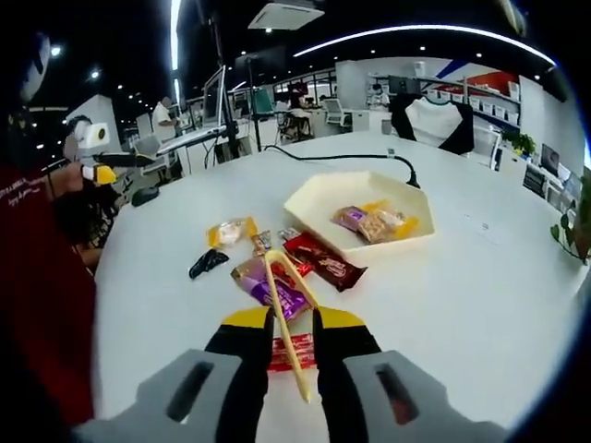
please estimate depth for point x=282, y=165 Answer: I'd say 508 mm.
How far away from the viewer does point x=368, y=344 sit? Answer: Maybe 64 mm.
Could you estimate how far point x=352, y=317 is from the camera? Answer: Its depth is about 88 mm.
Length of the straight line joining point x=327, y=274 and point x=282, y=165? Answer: Around 387 mm.
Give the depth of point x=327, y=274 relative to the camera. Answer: Looks like 182 mm.
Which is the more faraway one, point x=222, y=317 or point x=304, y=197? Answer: Point x=304, y=197 lies farther out.
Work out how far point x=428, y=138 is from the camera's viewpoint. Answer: 718 mm, roughly.
